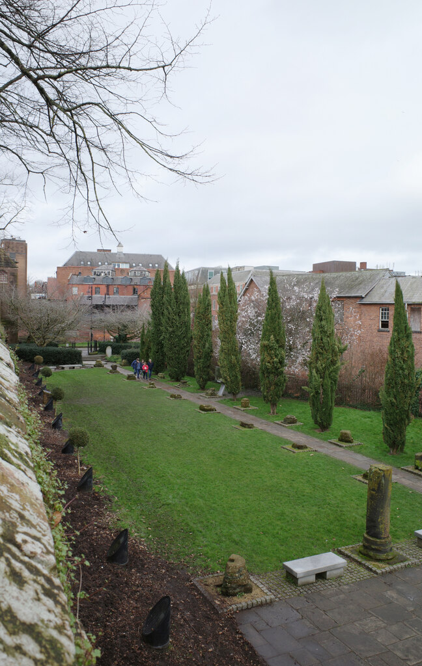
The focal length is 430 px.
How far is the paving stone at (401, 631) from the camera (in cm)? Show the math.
Edge pixels: (391, 632), (416, 628)
Physical size ≈ 33.5 cm
Apparent size = √((416 − 391)² + (632 − 628)²) = 25 px
Depth = focal length × physical size ÷ apparent size = 430 × 33.5 ÷ 25 = 576.2 cm
